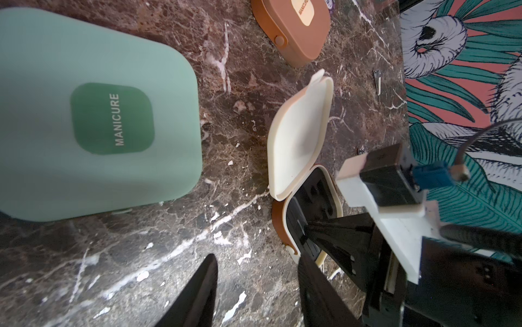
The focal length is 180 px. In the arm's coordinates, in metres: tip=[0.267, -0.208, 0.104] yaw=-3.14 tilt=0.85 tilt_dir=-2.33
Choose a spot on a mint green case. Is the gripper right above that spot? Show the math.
Mint green case: at (100, 136)
Going straight down, the gripper lands at: (195, 228)
Error right in the picture: about -0.069 m
Error up in the picture: about 0.064 m
Picture right, in the arm's axes = (cos(yaw), sin(yaw)) = (cos(-3.14), sin(-3.14)) = (-1.000, -0.002)
Picture up, in the arm's axes = (-sin(yaw), cos(yaw)) = (0.002, -1.000)
Move = error right * picture right + error up * picture up = -0.069 * (-1.000, -0.002) + 0.064 * (0.002, -1.000) = (0.069, -0.064) m
Target = tip + move = (0.267, -0.208) + (0.069, -0.064) = (0.336, -0.272) m
Distance to move = sqrt(0.069^2 + (-0.064)^2) = 0.094 m
Lined up (within 0.02 m)? 0.094 >= 0.02, so no
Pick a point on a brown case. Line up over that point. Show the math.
Brown case: at (283, 17)
Going straight down, the gripper lands at: (195, 228)
Error right in the picture: about 0.082 m
Error up in the picture: about 0.214 m
Picture right, in the arm's axes = (cos(yaw), sin(yaw)) = (cos(-3.14), sin(-3.14)) = (-1.000, -0.002)
Picture up, in the arm's axes = (-sin(yaw), cos(yaw)) = (0.002, -1.000)
Move = error right * picture right + error up * picture up = 0.082 * (-1.000, -0.002) + 0.214 * (0.002, -1.000) = (-0.082, -0.214) m
Target = tip + move = (0.267, -0.208) + (-0.082, -0.214) = (0.185, -0.422) m
Distance to move = sqrt((-0.082)^2 + (-0.214)^2) = 0.229 m
Lined up before moving (within 0.02 m)? 0.229 >= 0.02, so no
